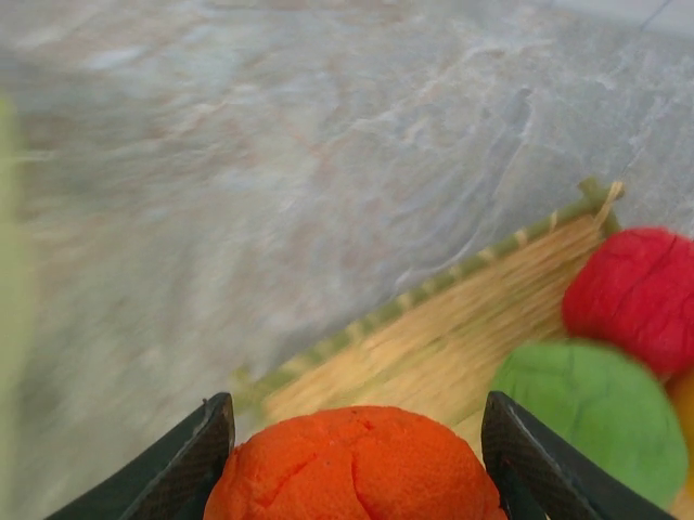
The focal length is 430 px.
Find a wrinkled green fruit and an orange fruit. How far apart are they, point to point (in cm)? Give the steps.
Wrinkled green fruit: pixel (605, 405), depth ~ 14.3 cm
Orange fruit: pixel (370, 463), depth ~ 7.2 cm
Difference across the image ~ 8.5 cm
Depth difference = 14.3 - 7.2 = 7.1 cm
Distance = sqrt(difference across the image**2 + depth difference**2) = sqrt(8.5**2 + 7.1**2) = 11.1 cm
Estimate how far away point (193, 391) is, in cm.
21.0
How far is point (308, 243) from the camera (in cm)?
23.3
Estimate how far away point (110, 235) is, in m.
0.231
